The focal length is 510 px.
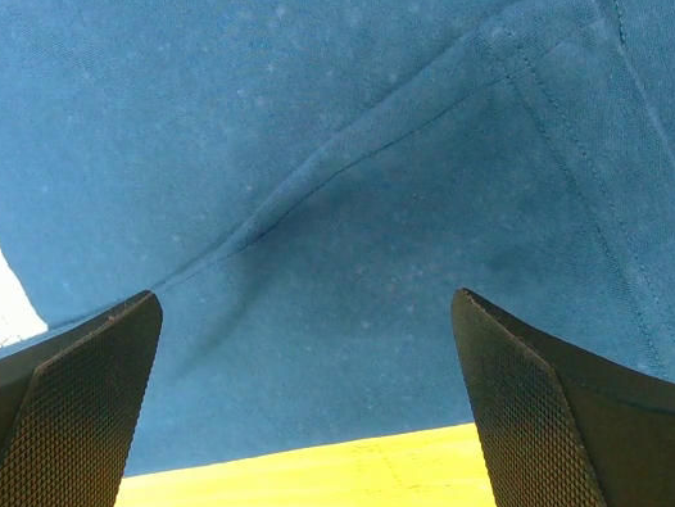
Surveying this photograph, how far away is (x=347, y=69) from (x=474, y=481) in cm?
16.7

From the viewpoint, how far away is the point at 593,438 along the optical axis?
0.074m

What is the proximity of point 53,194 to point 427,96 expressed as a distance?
15.4cm

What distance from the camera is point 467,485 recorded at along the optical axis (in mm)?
209

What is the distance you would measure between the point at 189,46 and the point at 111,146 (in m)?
0.051

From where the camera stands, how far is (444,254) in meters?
0.170

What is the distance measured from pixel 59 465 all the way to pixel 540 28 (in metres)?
0.153

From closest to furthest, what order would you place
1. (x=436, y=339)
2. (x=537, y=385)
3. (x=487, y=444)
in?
(x=537, y=385) → (x=487, y=444) → (x=436, y=339)

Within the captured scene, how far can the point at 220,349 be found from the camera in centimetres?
21.2

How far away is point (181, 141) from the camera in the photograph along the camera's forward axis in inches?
6.97

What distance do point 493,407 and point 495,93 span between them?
0.287 ft

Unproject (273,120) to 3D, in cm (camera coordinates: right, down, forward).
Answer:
(-2.1, -4.4, 16.5)

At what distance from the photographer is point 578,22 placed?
13.3 cm

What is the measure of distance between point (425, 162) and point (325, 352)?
85 mm

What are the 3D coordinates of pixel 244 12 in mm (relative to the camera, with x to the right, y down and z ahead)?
(-29, -75, 153)

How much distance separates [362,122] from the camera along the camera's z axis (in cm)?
15.9

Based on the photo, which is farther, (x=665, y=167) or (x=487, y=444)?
(x=665, y=167)

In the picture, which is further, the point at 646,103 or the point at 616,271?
the point at 616,271

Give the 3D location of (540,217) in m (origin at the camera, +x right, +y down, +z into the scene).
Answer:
(0.063, -0.011, 0.157)

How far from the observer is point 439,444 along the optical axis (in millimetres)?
204

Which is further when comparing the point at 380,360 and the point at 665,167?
the point at 380,360

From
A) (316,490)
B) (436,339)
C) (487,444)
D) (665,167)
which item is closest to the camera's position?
(487,444)

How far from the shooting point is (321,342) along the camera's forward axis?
0.198 metres
